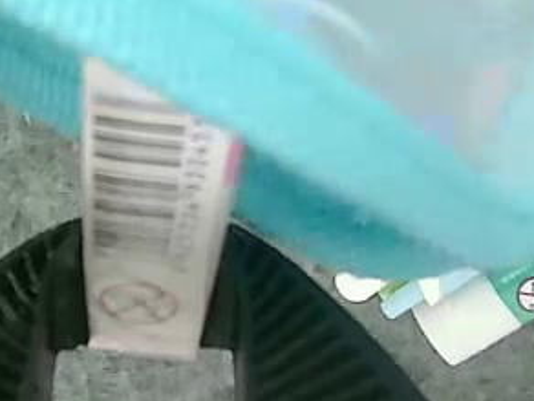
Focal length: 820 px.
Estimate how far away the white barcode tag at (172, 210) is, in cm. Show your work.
Physical size ~ 1.9 cm
Endpoints: (83, 208), (229, 212)
Size in pixels = sqrt((229 - 83)**2 + (212 - 208)**2) = 146 px
Depth = focal length * physical size / size in pixels = 820 * 1.9 / 146 = 10.7 cm
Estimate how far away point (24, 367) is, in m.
0.099
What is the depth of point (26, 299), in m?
0.110
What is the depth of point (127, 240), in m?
0.111
